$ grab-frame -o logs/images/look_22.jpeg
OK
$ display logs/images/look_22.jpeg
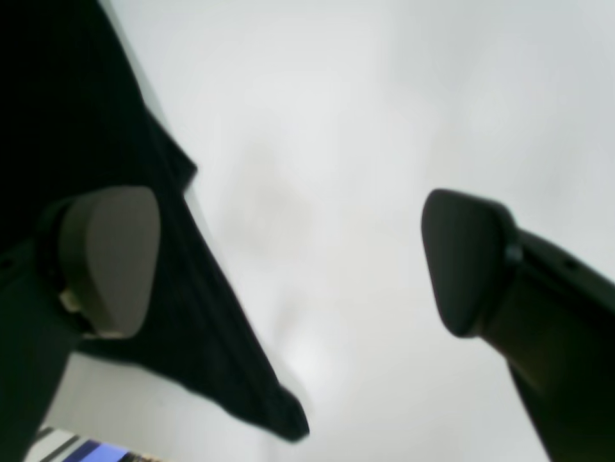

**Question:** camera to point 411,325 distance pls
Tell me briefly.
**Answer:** I'd say 251mm.

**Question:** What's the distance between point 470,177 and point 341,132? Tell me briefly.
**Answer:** Close to 92mm.

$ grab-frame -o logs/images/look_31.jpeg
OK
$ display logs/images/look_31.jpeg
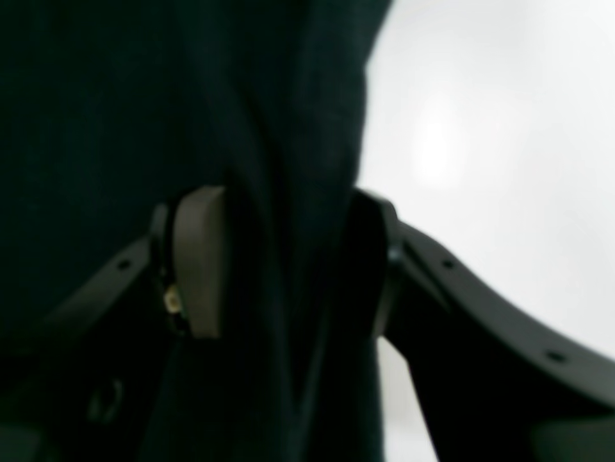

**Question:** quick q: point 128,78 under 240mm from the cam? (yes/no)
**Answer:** yes

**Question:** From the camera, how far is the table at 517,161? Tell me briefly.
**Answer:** 113mm or so.

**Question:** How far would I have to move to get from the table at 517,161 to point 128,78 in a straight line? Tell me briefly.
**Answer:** Approximately 137mm.

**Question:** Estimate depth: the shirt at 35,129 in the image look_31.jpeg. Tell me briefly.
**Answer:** I'd estimate 129mm.

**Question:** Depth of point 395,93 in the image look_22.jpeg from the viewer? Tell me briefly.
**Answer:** It's 243mm away.

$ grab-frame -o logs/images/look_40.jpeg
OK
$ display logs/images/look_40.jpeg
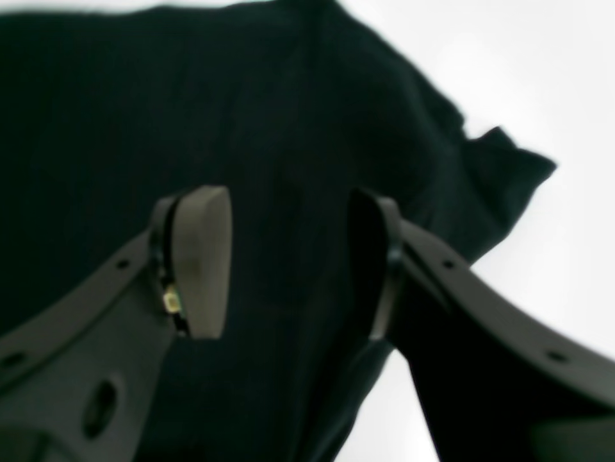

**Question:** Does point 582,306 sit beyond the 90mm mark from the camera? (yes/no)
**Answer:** yes

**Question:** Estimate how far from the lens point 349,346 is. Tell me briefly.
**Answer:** 189mm, roughly.

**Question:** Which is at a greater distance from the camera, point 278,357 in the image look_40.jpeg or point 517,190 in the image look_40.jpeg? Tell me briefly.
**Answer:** Looks like point 517,190 in the image look_40.jpeg.

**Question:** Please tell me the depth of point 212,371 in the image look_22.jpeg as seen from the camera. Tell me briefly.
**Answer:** 258mm or so.

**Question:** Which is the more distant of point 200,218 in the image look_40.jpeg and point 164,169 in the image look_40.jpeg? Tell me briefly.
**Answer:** Point 164,169 in the image look_40.jpeg is the more distant one.

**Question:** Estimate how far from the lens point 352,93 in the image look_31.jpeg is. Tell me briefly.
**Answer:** That's 108mm.

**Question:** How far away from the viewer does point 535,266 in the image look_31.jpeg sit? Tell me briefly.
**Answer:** I'd estimate 109mm.

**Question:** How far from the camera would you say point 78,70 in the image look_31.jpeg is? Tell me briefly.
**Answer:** Looks like 129mm.

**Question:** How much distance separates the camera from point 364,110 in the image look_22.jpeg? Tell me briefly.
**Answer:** That's 245mm.

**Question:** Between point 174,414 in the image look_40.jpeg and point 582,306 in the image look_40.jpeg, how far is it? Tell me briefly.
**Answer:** I get 248mm.

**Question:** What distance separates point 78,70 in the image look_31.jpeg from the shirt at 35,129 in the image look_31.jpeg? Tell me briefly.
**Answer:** ~28mm

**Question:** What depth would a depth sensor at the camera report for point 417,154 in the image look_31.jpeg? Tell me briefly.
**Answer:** I'd estimate 117mm.

